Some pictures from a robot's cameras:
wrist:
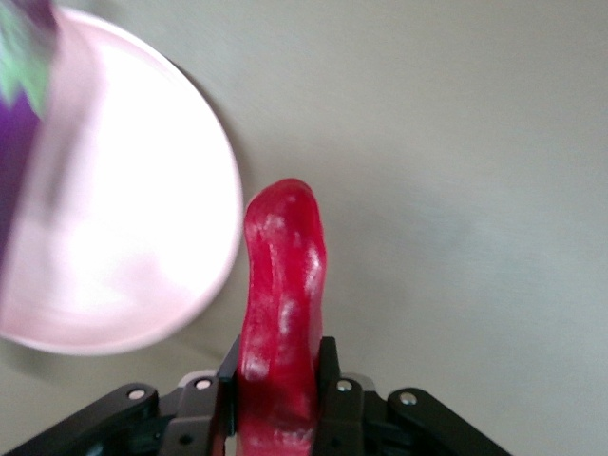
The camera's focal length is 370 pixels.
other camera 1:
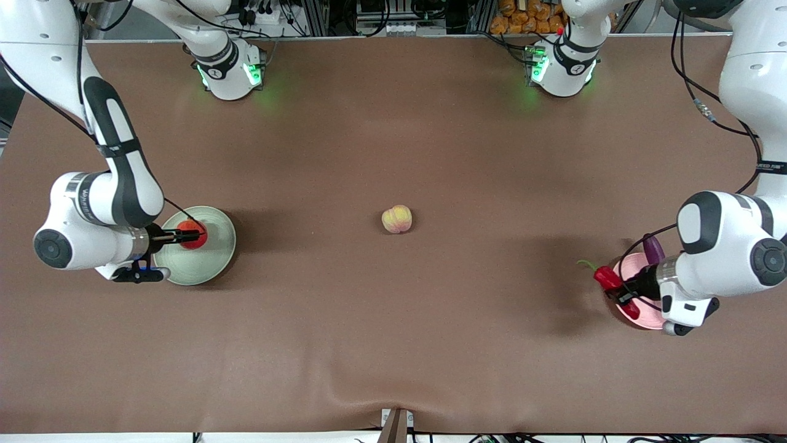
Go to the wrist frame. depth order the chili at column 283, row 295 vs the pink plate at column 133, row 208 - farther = the pink plate
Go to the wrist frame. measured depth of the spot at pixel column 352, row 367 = 28cm
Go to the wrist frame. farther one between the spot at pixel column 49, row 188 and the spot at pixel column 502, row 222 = the spot at pixel column 502, row 222
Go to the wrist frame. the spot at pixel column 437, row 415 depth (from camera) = 10cm
